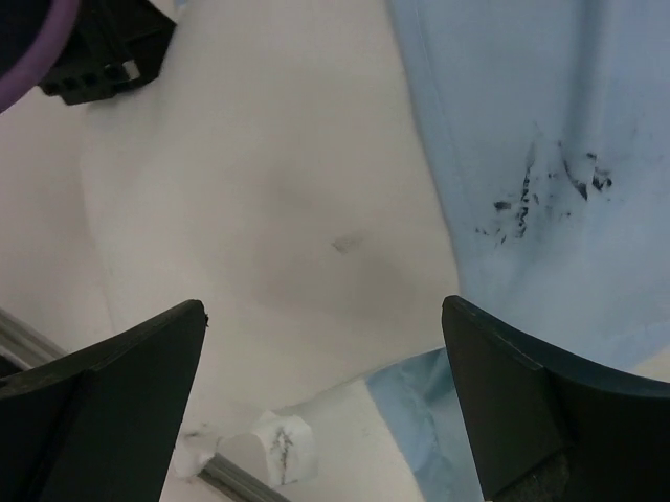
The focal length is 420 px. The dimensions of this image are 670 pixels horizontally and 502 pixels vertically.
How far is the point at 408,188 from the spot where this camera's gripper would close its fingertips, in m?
0.12

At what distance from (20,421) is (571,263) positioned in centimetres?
26.9

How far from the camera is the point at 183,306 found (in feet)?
0.44

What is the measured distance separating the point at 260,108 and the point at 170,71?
6.1 cm

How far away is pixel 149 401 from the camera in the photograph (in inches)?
4.15

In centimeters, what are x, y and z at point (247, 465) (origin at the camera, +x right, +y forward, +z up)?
(-8.4, 38.5, -19.9)

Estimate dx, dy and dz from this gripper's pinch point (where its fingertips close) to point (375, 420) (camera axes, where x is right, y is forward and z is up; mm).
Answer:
(37, 199, -122)

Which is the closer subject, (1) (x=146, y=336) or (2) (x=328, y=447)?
(1) (x=146, y=336)

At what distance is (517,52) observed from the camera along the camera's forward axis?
0.767 feet

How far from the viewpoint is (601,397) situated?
6.0 cm

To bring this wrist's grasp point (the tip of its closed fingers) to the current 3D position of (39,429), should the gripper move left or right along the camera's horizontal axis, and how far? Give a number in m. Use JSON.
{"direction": "left", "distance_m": 0.044}

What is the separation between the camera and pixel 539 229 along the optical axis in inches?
9.79

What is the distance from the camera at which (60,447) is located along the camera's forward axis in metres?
0.07

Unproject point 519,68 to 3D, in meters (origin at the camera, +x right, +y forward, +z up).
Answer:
(0.105, 0.235, 0.107)

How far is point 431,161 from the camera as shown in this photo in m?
0.24

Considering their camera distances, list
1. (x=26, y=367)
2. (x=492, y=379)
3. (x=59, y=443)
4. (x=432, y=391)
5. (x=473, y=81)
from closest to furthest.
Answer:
(x=59, y=443) < (x=492, y=379) < (x=473, y=81) < (x=432, y=391) < (x=26, y=367)

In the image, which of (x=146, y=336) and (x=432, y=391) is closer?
(x=146, y=336)

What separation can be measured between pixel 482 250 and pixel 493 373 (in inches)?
6.31

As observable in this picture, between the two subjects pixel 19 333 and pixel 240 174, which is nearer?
pixel 240 174

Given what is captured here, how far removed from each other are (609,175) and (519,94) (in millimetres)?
73

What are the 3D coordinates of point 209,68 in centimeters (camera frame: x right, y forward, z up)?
(-7.5, 24.3, 11.0)

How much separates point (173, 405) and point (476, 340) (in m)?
0.09

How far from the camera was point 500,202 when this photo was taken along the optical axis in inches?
9.66

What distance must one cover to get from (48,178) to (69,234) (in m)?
0.07

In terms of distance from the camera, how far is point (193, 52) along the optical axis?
9.60 inches

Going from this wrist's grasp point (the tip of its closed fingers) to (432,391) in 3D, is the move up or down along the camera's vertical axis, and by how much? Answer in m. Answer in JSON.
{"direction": "down", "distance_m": 0.091}

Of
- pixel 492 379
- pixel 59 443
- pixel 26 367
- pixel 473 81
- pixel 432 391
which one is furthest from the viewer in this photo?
pixel 26 367
